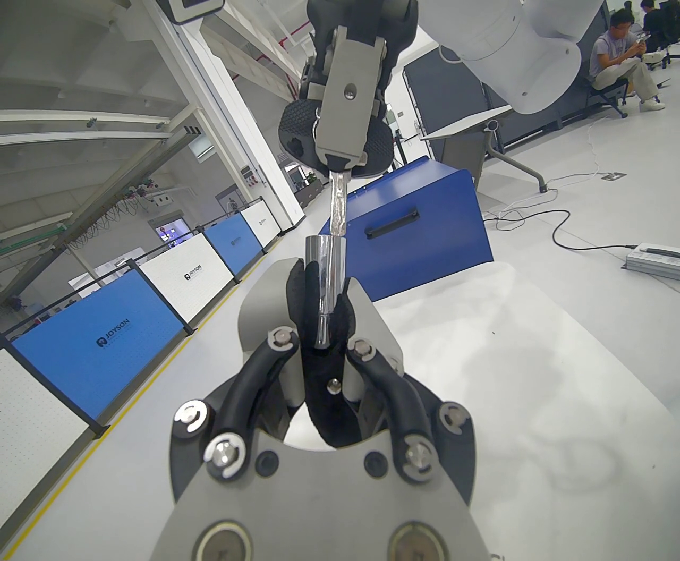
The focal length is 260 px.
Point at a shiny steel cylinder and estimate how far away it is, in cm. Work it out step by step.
Location: (326, 252)
Endpoints: (323, 348), (326, 235)
Apparent size = sqrt((326 - 323)^2 + (348 - 235)^2) = 113 px
Actual size ≈ 4.9 cm
Distance from the camera = focal length * actual size / apparent size = 260 * 4.9 / 113 = 11.3 cm
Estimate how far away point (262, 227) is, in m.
5.94
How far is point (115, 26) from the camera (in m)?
3.29
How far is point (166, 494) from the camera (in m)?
1.21
